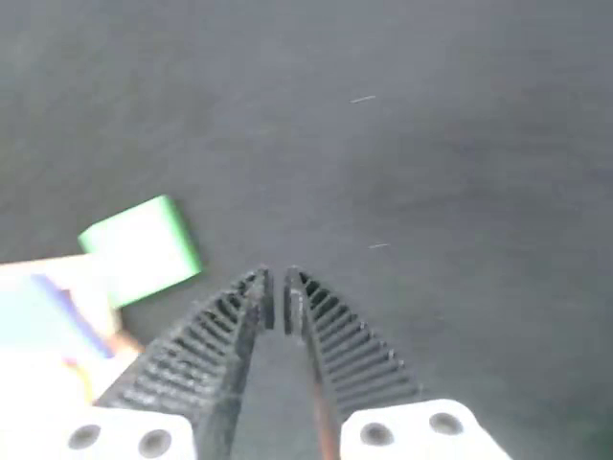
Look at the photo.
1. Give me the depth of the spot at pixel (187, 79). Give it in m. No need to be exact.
Estimated at 0.19 m.
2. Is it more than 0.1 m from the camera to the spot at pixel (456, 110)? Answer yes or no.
Yes.
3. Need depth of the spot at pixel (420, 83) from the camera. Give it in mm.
About 183 mm.
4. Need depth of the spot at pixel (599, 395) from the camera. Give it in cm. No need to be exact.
Approximately 18 cm.
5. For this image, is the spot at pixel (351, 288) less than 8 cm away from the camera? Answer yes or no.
No.
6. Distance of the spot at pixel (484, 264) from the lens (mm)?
About 183 mm.
